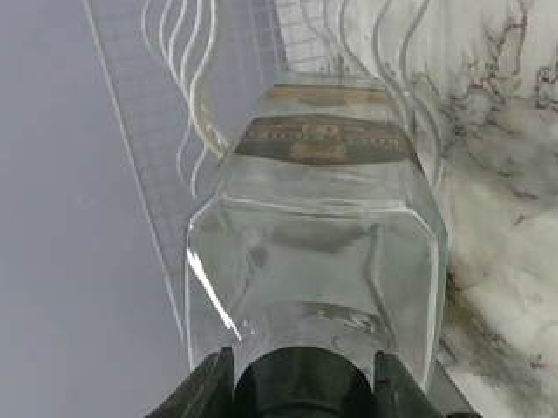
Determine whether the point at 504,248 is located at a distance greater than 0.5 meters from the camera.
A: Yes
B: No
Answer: B: No
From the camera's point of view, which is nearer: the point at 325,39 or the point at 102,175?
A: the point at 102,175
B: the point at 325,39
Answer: B: the point at 325,39
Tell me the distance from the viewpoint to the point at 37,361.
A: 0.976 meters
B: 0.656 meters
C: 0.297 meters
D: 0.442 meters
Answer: B: 0.656 meters
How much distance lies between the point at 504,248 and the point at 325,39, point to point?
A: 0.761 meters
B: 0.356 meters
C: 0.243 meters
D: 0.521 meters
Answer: C: 0.243 meters
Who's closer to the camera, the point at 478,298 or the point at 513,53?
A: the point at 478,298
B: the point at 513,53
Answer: B: the point at 513,53
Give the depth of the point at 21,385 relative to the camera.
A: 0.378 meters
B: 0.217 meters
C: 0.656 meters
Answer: C: 0.656 meters
